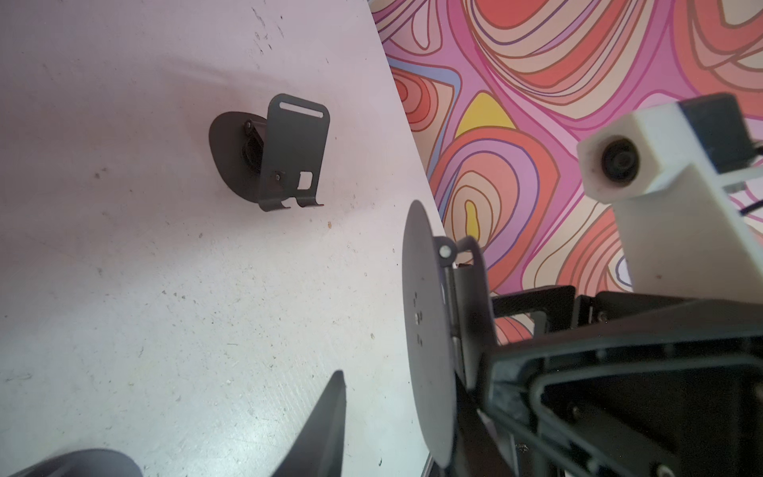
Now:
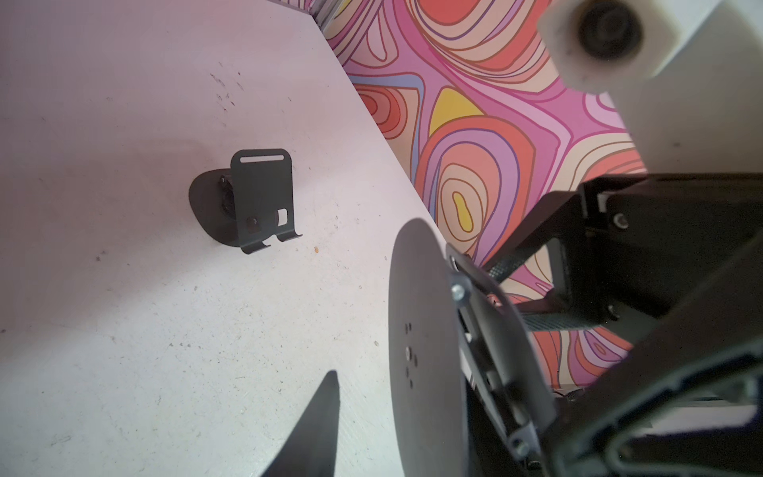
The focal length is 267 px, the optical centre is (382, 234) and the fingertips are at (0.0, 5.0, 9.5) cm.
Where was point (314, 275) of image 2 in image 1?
[324, 251]
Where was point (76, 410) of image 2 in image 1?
[43, 345]
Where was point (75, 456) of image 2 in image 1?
[33, 399]
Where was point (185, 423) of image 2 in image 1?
[165, 384]
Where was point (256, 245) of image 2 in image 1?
[275, 203]
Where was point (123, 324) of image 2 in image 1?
[114, 257]
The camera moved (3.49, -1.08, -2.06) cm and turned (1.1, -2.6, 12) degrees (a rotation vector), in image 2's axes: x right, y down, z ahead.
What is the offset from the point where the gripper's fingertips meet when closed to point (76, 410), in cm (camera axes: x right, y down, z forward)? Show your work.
Same point in image 1: (43, 345)
Lens distortion: small
Without the rotation = (43, 345) rotated by (-1.1, 2.6, -12) degrees = (99, 409)
Parallax in x = 99 - 76 = 23 px
Pixels from centre = 99 - 382 = -283 px
Depth = (focal length * move right - pixels from centre * move ahead) / parallax = (267 * 3.49 - (-283) * (-2.06)) / 23 = (931.83 - 582.98) / 23 = 348.85 / 23 = 15.2 cm
Right of the camera ~ -17.5 cm
Down from the camera ~ 9.4 cm
From the fingertips = (right, down, depth) - fingertips = (-17.5, 9.4, 15.2) - (0.0, 5.0, 9.5) = (-17.5, 4.4, 5.7) cm
Between the fingers? no
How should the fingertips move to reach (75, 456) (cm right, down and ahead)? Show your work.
Same point in image 1: (33, 399)
Lens distortion: small
Without the rotation = (33, 399) rotated by (-1.1, 2.6, -12) degrees = (99, 463)
Parallax in x = 99 - 75 = 24 px
Pixels from centre = 99 - 382 = -283 px
Depth = (focal length * move right - pixels from centre * move ahead) / parallax = (267 * 3.49 - (-283) * (-2.06)) / 24 = (931.83 - 582.98) / 24 = 348.85 / 24 = 14.5 cm
Right of the camera ~ -16.7 cm
Down from the camera ~ 11.3 cm
From the fingertips = (right, down, depth) - fingertips = (-16.7, 11.3, 14.5) - (0.0, 5.0, 9.5) = (-16.7, 6.3, 5.0) cm
Between the fingers? no
